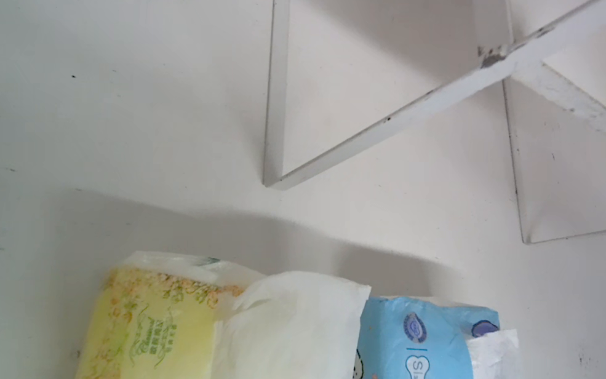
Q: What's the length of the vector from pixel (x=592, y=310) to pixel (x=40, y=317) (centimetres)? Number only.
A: 50.9
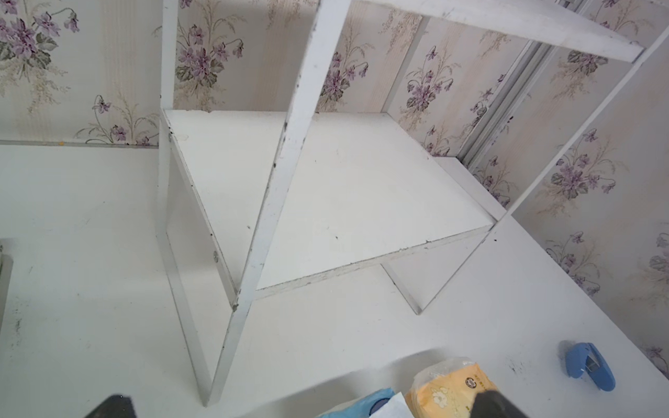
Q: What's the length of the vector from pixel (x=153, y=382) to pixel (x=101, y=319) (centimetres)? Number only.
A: 8.0
